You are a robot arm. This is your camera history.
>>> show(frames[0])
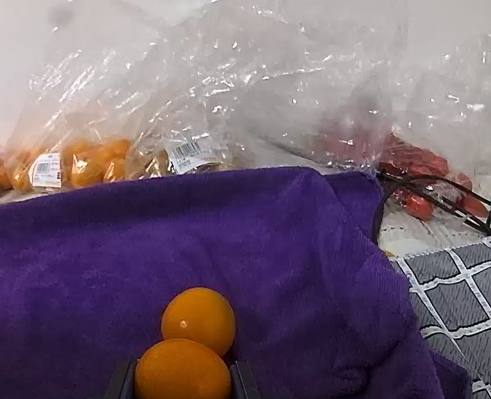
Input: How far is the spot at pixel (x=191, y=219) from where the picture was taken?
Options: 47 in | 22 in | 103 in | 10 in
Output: 10 in
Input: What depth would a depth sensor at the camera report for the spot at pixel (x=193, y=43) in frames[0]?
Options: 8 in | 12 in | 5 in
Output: 12 in
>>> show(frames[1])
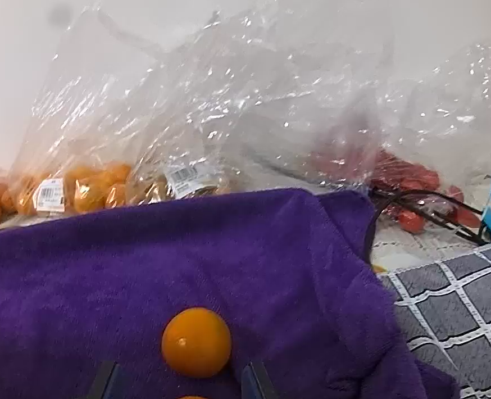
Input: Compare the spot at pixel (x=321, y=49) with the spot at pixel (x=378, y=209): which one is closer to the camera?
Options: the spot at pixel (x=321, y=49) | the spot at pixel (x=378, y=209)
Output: the spot at pixel (x=321, y=49)
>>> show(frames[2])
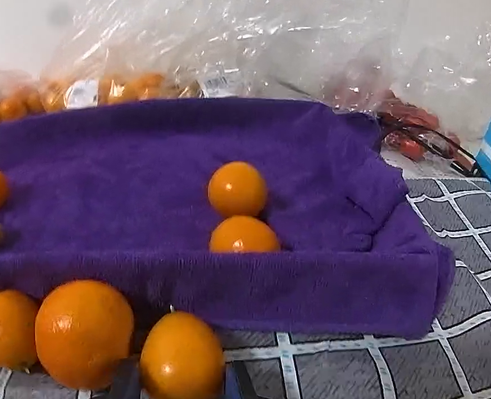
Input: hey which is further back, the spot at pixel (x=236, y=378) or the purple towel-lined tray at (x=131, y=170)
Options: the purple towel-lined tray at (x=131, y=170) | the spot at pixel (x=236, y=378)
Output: the purple towel-lined tray at (x=131, y=170)
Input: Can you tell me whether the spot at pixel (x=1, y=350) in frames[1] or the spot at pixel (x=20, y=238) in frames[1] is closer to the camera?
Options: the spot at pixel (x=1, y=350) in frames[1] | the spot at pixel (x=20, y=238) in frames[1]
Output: the spot at pixel (x=1, y=350) in frames[1]
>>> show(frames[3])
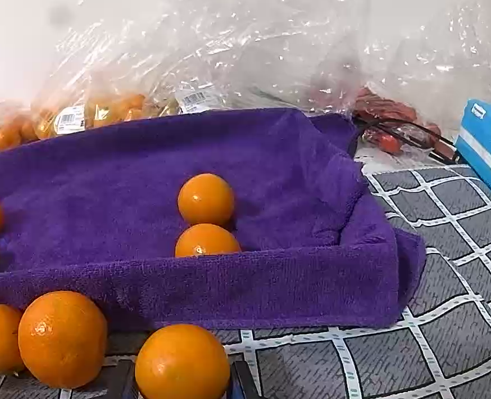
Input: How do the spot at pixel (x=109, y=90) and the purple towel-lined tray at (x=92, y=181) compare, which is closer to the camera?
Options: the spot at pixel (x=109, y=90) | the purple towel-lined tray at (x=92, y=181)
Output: the purple towel-lined tray at (x=92, y=181)
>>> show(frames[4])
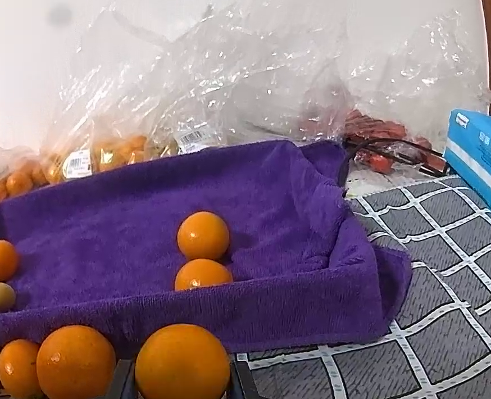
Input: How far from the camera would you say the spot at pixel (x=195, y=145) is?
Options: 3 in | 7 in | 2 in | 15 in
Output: 15 in
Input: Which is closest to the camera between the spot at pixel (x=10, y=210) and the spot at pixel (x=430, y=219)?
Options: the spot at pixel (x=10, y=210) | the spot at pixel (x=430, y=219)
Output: the spot at pixel (x=430, y=219)
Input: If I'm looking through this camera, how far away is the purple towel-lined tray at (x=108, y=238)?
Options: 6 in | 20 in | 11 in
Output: 11 in
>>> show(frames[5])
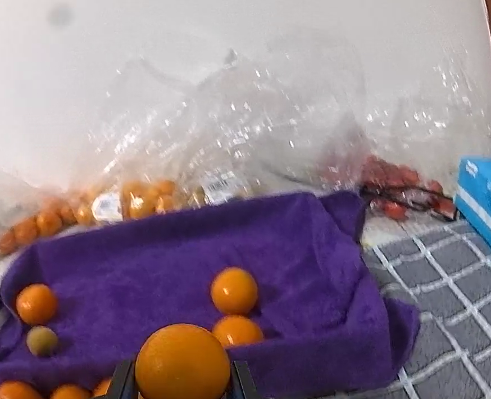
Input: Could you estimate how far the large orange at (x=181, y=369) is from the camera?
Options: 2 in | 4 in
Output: 4 in
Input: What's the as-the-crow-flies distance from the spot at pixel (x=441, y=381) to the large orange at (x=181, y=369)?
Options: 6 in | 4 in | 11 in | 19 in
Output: 6 in
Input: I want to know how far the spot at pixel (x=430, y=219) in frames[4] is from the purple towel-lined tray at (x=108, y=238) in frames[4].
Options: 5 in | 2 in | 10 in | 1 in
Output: 10 in
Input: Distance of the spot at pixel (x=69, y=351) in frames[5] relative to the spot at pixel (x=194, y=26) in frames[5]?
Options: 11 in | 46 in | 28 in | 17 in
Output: 17 in
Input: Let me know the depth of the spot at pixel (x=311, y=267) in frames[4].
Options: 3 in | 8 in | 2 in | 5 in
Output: 8 in
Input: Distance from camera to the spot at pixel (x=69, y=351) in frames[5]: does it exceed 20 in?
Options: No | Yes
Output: No
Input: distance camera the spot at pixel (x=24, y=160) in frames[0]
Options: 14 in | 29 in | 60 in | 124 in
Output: 14 in
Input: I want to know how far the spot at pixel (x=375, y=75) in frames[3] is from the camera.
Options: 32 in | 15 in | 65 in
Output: 15 in
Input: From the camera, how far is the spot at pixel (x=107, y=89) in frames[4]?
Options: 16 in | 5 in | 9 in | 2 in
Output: 16 in
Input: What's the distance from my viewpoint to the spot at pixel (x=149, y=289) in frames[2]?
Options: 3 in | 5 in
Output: 5 in
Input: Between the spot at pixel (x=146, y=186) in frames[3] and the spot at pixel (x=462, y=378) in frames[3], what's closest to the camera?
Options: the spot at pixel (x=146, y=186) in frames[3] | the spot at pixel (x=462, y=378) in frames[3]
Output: the spot at pixel (x=462, y=378) in frames[3]
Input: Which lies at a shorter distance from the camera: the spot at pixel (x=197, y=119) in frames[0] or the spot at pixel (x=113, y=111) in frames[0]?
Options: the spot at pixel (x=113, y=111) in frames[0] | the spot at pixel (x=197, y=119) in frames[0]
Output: the spot at pixel (x=197, y=119) in frames[0]
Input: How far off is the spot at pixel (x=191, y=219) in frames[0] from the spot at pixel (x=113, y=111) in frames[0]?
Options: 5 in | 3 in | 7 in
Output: 7 in
